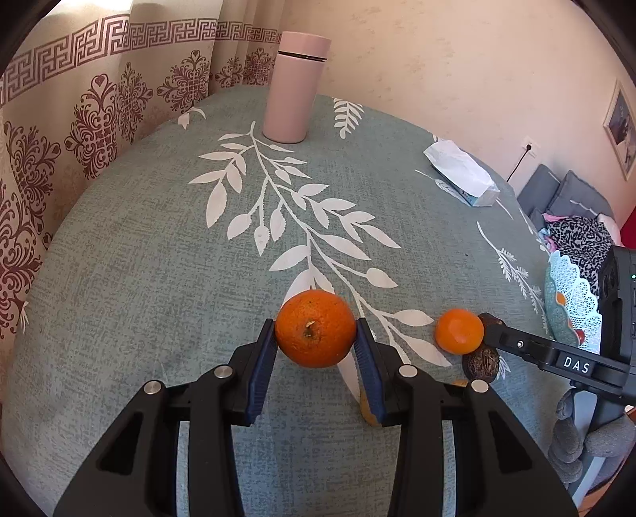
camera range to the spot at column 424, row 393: 64 mm.
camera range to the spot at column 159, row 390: 60 mm.
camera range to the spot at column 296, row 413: 120 mm.
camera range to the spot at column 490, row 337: 157 mm.
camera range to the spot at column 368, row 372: 86 mm.
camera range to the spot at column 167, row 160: 209 mm.
